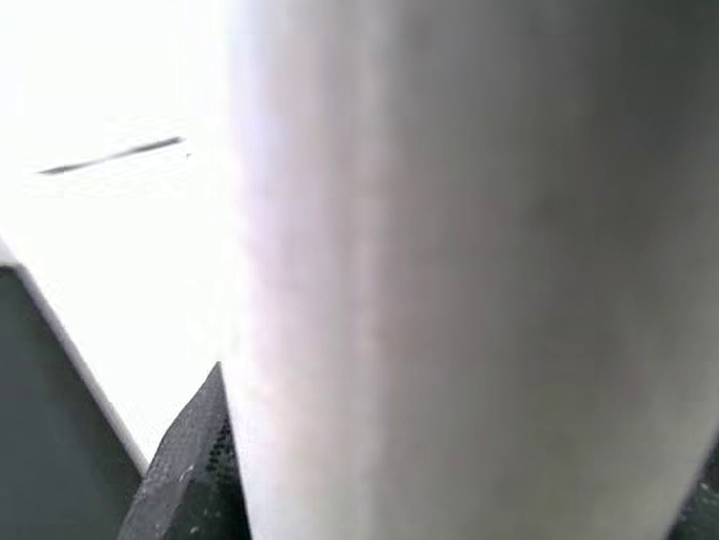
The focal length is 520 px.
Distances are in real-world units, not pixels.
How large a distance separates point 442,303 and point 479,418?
0.013m

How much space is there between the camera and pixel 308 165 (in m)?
0.045

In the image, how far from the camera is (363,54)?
0.132 feet

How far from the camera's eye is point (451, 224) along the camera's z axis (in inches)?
1.72

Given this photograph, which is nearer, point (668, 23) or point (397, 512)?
point (668, 23)

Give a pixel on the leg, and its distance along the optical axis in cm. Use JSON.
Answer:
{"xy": [478, 259], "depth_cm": 4.5}

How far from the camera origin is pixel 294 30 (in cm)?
4.1

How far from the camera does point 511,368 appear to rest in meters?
0.049

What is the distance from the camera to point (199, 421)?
6.8 cm

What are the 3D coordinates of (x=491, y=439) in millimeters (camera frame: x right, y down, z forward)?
(13, 17, 52)

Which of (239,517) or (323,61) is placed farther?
(239,517)

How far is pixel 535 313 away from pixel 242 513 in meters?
0.045

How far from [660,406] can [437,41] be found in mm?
43

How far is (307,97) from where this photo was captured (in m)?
0.043

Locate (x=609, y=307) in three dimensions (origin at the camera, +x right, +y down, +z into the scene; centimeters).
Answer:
(2.2, 0.3, 4.6)

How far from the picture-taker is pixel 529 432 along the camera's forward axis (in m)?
0.052

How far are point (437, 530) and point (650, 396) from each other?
0.027m
